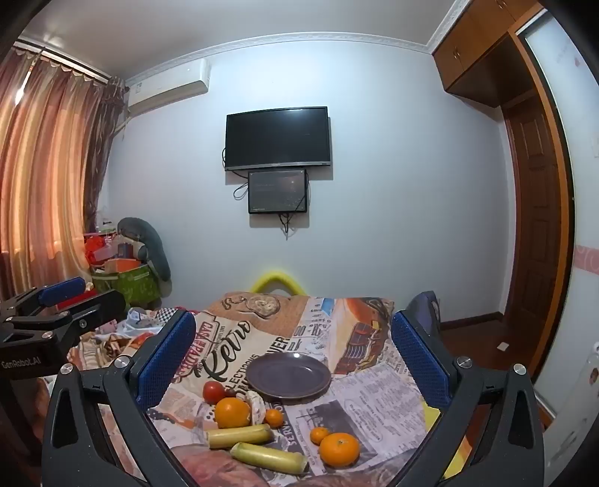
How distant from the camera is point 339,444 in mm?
252

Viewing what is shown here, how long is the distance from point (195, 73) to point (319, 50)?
1015mm

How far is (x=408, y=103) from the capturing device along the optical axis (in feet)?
4.472

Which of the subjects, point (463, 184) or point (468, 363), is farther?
point (463, 184)

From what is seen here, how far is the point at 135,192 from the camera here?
1.645 meters

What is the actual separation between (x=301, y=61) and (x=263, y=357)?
1.944 meters

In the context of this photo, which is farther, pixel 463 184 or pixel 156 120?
pixel 156 120

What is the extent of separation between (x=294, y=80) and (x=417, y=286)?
1809 mm

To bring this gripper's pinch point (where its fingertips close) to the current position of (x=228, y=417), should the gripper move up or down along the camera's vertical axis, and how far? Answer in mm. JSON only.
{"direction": "down", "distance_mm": 249}

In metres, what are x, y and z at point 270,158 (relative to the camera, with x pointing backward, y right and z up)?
(-1.457, -0.148, 0.597)

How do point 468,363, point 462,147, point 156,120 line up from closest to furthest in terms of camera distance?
point 468,363
point 462,147
point 156,120

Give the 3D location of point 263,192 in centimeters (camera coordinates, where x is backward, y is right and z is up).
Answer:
(-148.1, -19.0, 36.5)

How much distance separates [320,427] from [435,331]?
4.477 ft

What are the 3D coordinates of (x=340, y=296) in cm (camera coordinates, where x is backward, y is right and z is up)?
(-159.8, 33.6, -34.3)

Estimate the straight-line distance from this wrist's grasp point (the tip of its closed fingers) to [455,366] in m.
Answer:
0.090

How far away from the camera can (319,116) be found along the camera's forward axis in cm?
139.4

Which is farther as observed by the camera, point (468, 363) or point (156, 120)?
point (156, 120)

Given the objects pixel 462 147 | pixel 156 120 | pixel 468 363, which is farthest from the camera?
pixel 156 120

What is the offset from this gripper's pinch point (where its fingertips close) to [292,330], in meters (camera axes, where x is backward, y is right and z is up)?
(-0.587, -0.002, -0.231)

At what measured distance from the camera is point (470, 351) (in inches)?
47.41

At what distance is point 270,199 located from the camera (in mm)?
1484

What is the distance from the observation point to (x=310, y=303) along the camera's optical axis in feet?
2.835

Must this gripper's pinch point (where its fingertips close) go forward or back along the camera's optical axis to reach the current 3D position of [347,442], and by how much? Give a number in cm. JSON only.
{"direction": "forward", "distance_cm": 12.6}

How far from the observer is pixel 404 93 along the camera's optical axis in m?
1.351

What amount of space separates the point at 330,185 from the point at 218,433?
4.867ft

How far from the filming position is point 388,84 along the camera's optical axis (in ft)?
4.445

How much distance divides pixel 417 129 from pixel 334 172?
2.506 feet
